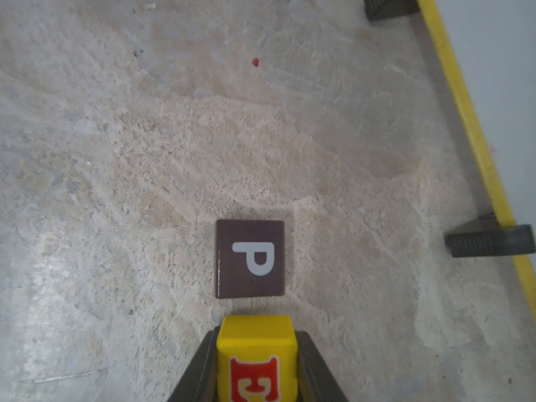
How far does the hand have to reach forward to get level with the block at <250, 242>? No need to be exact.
2 cm from the fingertips.

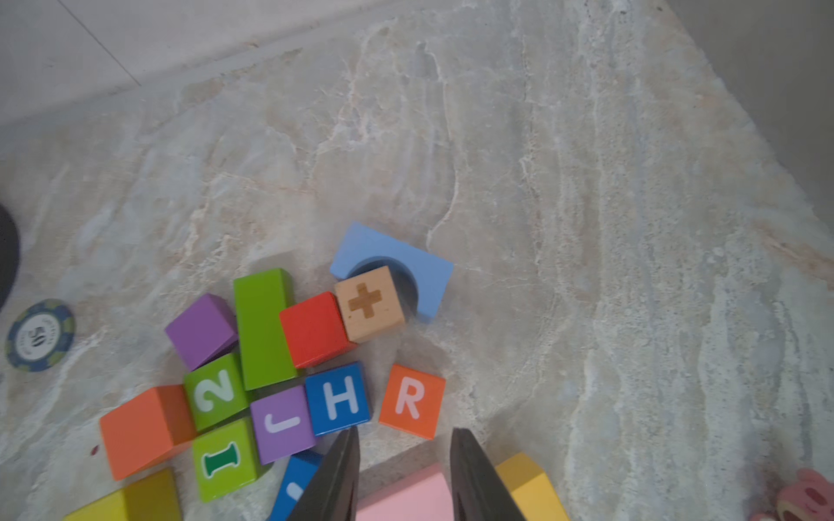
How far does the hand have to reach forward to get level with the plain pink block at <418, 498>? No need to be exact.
2 cm from the fingertips.

